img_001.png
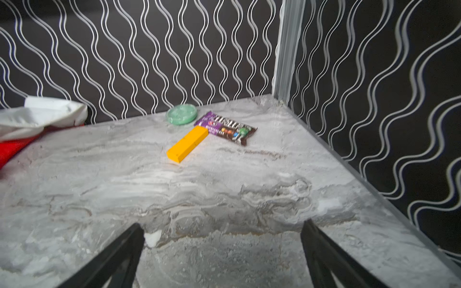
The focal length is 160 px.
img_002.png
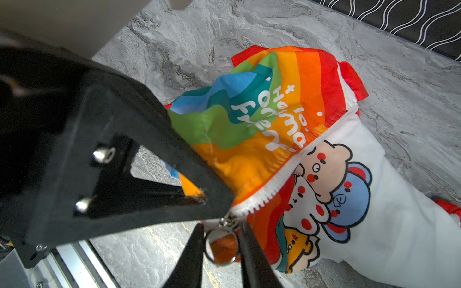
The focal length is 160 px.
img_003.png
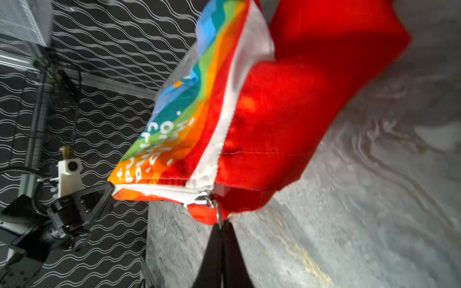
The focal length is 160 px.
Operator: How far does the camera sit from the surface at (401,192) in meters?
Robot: 0.122m
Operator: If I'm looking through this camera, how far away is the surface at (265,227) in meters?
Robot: 0.217m
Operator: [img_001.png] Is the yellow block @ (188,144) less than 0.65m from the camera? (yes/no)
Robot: yes
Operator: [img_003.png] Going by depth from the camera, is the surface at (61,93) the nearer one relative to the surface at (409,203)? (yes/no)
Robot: no
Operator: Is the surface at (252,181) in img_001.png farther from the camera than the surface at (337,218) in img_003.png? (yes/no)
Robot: yes
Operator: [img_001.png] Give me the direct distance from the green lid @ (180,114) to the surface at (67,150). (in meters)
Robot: 0.245m
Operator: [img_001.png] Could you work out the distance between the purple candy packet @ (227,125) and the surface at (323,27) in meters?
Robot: 0.269m
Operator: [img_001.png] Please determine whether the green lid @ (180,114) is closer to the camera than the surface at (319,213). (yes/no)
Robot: no
